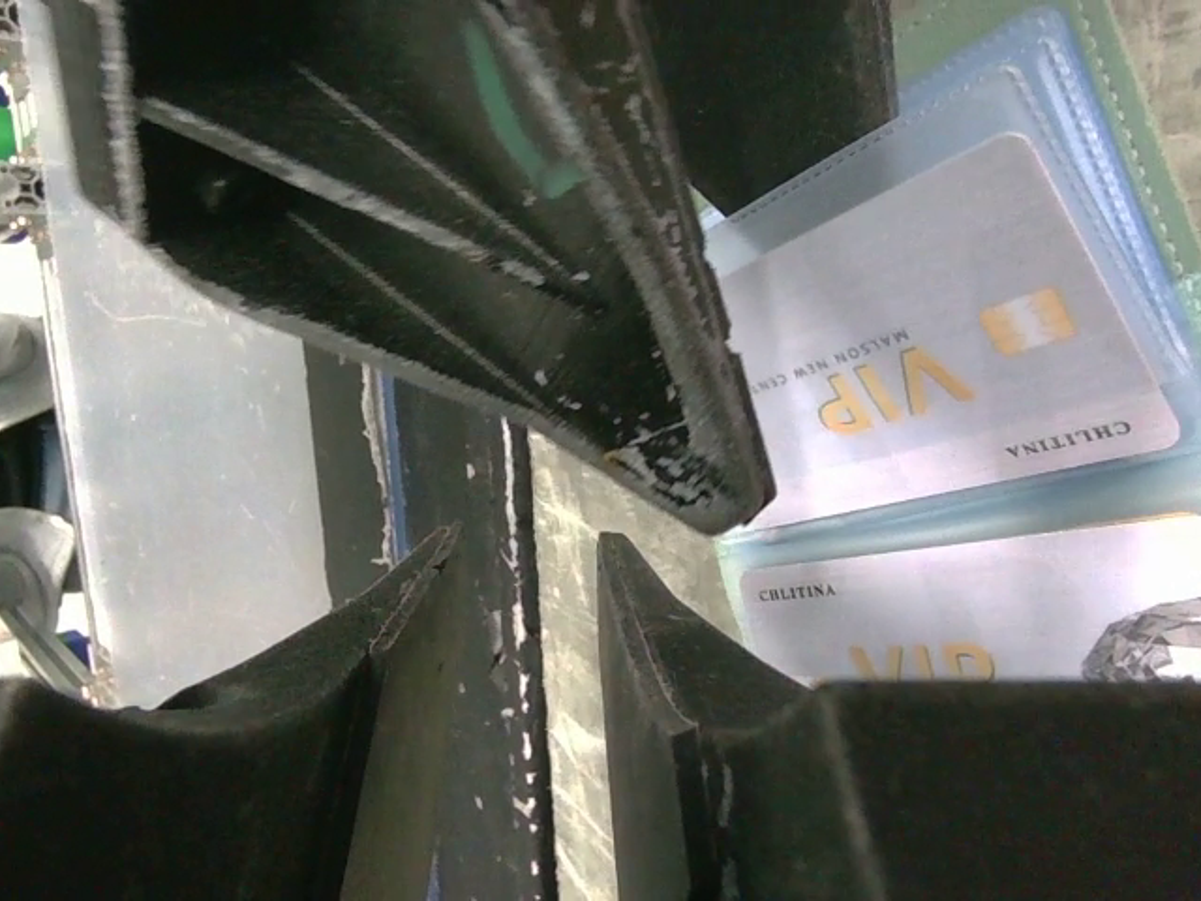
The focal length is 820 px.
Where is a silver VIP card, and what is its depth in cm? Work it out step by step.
Pixel: (950, 374)
Edge pixels: (906, 181), (967, 486)
Size in the image = √((967 - 906)² + (486 - 181)²) = 311 px
Physical size ≈ 5.6 cm
Depth = focal length × physical size / size in the image = 820 × 5.6 / 311 = 14.8 cm
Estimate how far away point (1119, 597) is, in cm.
13.4
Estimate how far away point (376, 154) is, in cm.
8.6
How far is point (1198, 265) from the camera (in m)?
0.121
